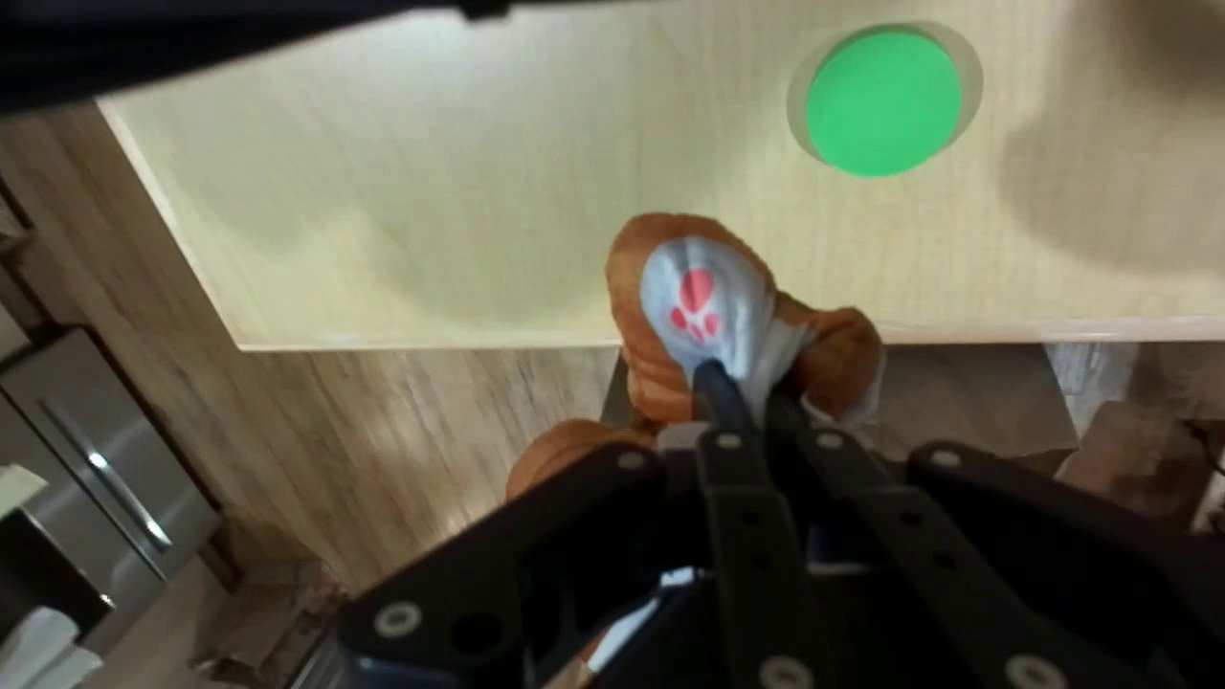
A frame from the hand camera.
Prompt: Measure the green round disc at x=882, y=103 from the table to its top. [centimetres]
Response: Its top is 2 cm up.

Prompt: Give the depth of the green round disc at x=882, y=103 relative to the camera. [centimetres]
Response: Close to 34 cm.

